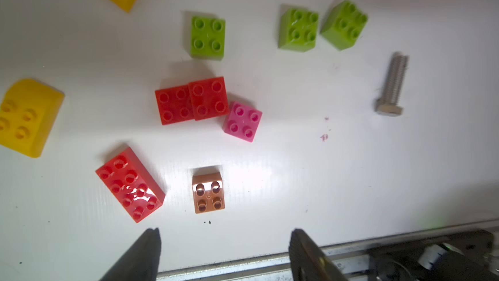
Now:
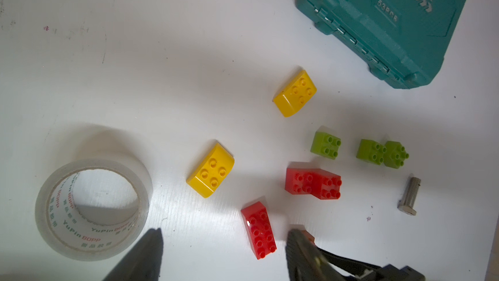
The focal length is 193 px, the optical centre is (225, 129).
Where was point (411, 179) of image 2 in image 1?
[394, 60]
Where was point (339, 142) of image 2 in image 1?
[218, 24]
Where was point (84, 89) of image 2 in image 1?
out of view
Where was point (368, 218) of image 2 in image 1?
[324, 137]
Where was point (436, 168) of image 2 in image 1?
[444, 33]
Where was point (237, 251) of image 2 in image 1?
[118, 216]
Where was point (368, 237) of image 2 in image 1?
[330, 163]
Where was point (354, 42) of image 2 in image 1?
out of view
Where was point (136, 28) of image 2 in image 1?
out of view
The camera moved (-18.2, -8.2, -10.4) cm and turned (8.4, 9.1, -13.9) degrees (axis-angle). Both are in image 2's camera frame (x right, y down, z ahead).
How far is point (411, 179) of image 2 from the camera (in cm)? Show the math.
In image 1: (394, 60)
Lens distortion: small
With the camera's turn undone = (394, 60) rotated by (-8.4, -9.1, 13.9) degrees = (350, 129)
Disparity in x = 350 − 411 = -61 px
Pixels from centre = 350 − 225 = 125 px
Depth = (focal length × move right − pixels from centre × move ahead) / disparity = (193 × (-18.2) − 125 × (-10.4)) / (-61) = (-3512.6 − (-1300)) / (-61) = -2212.6 / (-61) = 36.3 cm
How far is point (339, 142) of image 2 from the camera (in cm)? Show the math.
In image 1: (218, 24)
Lens distortion: small, but non-square pixels can throw off triangulation
Depth ≈ 28.7 cm
